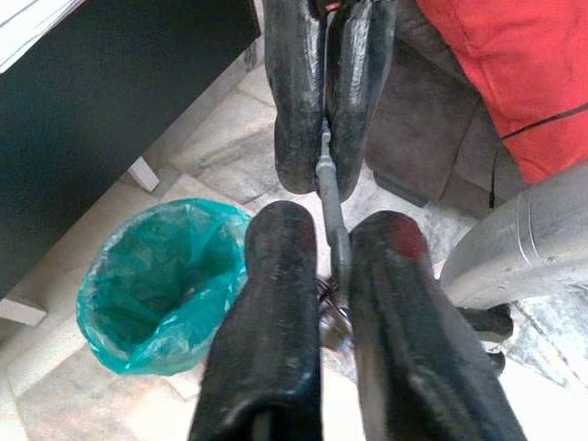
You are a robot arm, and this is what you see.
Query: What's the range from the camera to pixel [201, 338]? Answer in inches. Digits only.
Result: 23.9
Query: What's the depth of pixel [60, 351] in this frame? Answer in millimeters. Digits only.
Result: 864
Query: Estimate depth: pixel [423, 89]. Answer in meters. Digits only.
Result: 0.592
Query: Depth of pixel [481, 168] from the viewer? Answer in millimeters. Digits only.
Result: 627
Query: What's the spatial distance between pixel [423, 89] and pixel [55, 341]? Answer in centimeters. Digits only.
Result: 85.3
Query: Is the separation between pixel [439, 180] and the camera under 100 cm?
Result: Yes.
